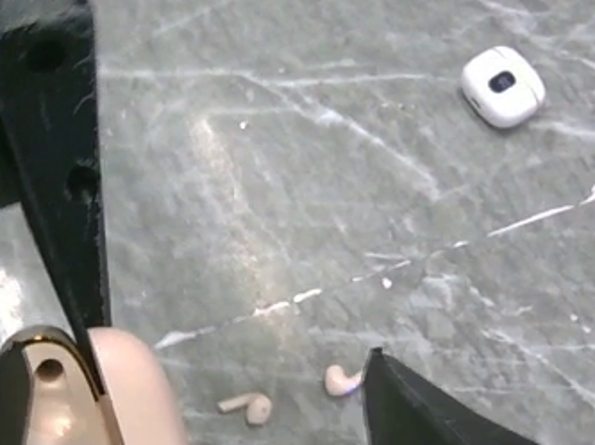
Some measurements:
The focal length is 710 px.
the tiny beige short-stemmed plastic earbud @ <259, 408> from gripper fingertips (centimetres) ... 27.8
